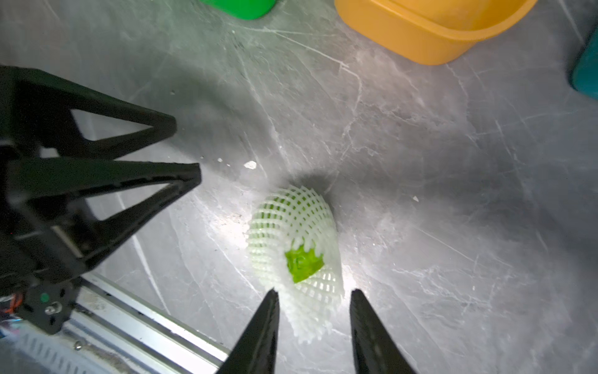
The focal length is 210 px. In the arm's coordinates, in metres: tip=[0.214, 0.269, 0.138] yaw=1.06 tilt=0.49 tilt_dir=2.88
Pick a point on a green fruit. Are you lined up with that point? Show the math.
Green fruit: pixel (304, 262)
Spot straight below the gripper: (321, 249)
Gap right in the image ~ -0.013 m
Gap up in the image ~ -0.008 m
Image right, in the arm's axes = (cos(yaw), sin(yaw)) = (cos(1.06), sin(1.06)) = (0.489, 0.872)
Image up, in the arm's axes = (-sin(yaw), cos(yaw)) = (-0.872, 0.489)
Move = gap right * image right + gap up * image up = -0.013 * (0.489, 0.872) + (-0.008) * (-0.872, 0.489) = (0.001, -0.015) m
New position = tip + move = (0.214, 0.269) + (0.001, -0.015) = (0.215, 0.254) m
Distance to move = sqrt(0.001**2 + (-0.015)**2) = 0.015 m
Lined up (within 0.02 m)? 0.015 < 0.02, so yes
